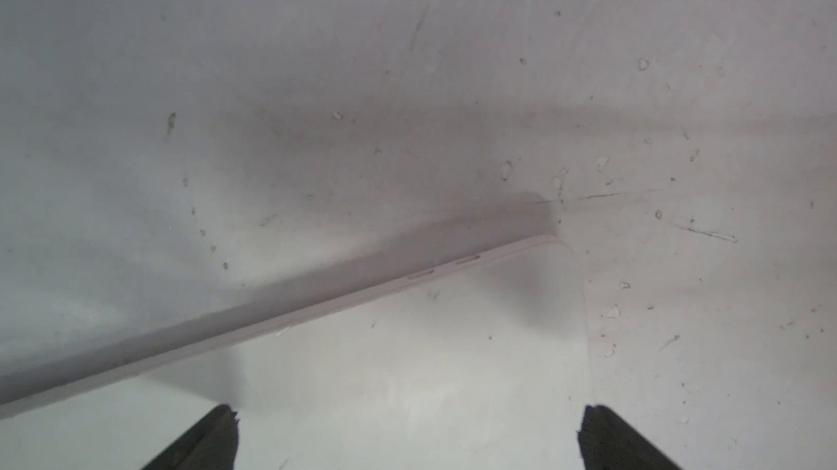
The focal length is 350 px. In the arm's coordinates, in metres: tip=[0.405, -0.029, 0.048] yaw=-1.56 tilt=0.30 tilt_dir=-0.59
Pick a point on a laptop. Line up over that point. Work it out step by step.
Laptop: pixel (357, 353)
Where the gripper would land: (404, 373)
Error right in the image ≈ -0.015 m
Error up in the image ≈ 0.008 m
Image right, in the arm's axes = (cos(yaw), sin(yaw)) = (cos(-1.56), sin(-1.56)) = (0.011, -1.000)
Image up, in the arm's axes = (-sin(yaw), cos(yaw)) = (1.000, 0.011)
Move = error right · image right + error up · image up = -0.015 · (0.011, -1.000) + 0.008 · (1.000, 0.011) = (0.008, 0.015) m
Target = tip + move = (0.405, -0.029) + (0.008, 0.015) = (0.413, -0.014) m
Distance to move = √(0.008² + 0.015²) = 0.017 m
Lined up before the move (within 0.02 m)? 0.017 < 0.02, so yes
